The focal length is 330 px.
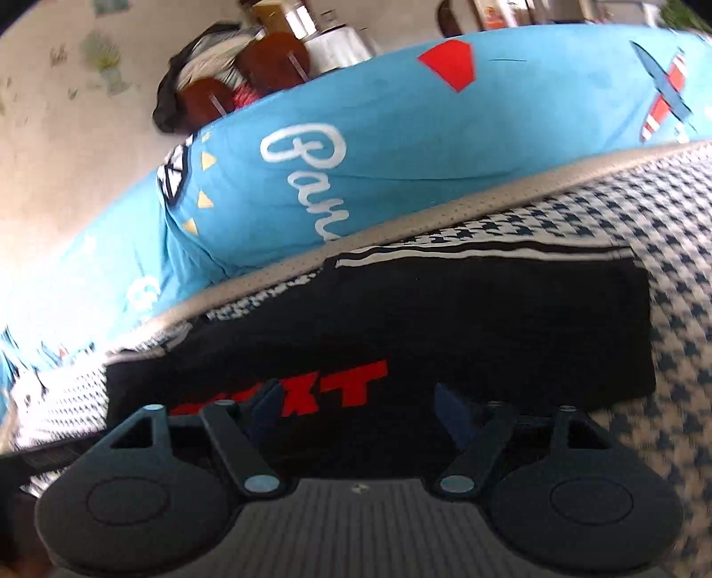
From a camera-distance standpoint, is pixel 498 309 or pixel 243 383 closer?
pixel 498 309

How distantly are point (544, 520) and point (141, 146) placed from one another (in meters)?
1.81

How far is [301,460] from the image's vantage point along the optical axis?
0.608ft

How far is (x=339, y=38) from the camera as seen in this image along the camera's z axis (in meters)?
1.30

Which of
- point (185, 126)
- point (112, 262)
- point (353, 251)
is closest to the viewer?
point (353, 251)

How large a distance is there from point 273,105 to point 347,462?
33.0cm

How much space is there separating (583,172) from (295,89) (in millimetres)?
308

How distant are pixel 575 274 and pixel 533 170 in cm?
15.0

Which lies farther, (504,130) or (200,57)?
(200,57)

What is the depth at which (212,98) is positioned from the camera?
48.54 inches

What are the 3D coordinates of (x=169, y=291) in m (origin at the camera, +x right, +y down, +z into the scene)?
(-0.244, -0.022, 0.378)

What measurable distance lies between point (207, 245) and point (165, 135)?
1557 millimetres

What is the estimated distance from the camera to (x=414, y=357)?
0.21m

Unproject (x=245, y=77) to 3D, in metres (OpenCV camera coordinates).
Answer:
(-0.542, -1.105, 1.230)

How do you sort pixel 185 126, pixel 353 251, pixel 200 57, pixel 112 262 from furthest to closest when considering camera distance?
pixel 185 126 → pixel 200 57 → pixel 112 262 → pixel 353 251

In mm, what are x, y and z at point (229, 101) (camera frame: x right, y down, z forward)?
(-628, -1008, 1291)

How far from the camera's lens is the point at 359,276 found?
0.27m

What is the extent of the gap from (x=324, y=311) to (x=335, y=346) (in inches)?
1.48

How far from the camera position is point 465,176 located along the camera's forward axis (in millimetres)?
296

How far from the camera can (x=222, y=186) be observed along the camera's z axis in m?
0.32

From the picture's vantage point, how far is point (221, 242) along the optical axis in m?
0.34

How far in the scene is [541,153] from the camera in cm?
27.5

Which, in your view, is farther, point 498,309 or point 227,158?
point 227,158
